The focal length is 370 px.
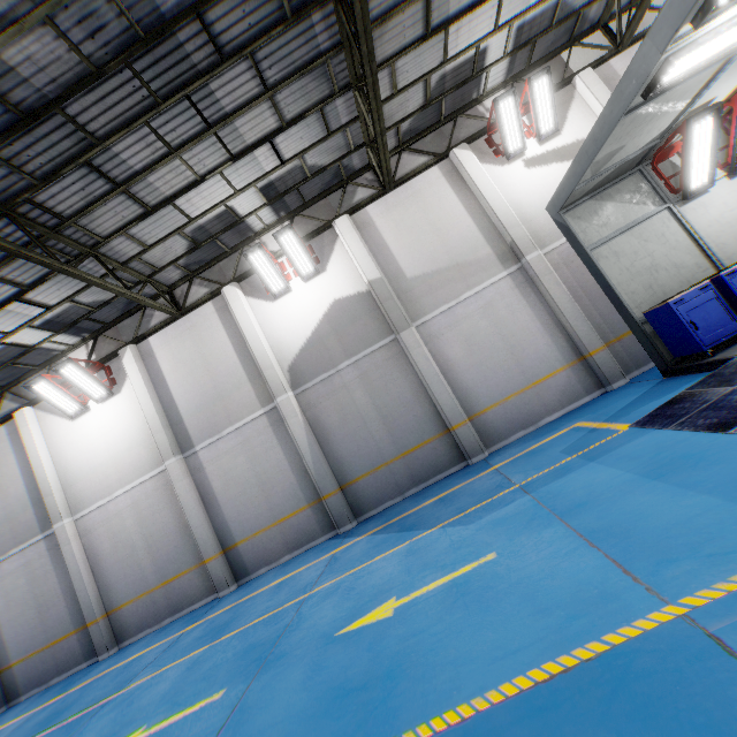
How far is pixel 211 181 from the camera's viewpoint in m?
9.11

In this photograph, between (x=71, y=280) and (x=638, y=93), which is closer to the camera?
(x=638, y=93)

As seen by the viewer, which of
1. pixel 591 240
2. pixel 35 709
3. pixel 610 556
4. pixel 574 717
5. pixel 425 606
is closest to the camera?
pixel 574 717

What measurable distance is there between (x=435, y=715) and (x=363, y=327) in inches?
356

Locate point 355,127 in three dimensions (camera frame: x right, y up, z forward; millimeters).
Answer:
(-352, 6414, 9797)

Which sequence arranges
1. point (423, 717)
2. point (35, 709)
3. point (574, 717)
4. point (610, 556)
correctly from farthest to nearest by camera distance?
point (35, 709), point (610, 556), point (423, 717), point (574, 717)

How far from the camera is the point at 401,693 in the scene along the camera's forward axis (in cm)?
278

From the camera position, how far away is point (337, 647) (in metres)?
3.97

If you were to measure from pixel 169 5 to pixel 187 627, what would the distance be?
12.4 metres

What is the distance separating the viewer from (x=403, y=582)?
473cm

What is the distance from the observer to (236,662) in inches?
200

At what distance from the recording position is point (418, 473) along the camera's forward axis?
10.0 meters

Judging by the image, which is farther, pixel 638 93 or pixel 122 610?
pixel 122 610

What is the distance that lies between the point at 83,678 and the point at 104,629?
136cm

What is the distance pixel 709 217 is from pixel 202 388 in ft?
43.8

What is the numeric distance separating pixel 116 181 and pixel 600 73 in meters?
13.1

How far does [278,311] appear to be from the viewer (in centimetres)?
1122

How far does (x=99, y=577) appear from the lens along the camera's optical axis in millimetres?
11070

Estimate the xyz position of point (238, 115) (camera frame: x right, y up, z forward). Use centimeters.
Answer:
(-277, 540, 788)

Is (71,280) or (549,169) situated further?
(549,169)

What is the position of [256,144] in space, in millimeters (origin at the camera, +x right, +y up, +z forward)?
(-2661, 5309, 8734)

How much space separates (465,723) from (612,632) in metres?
1.06

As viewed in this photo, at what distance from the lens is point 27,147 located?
21.6 feet
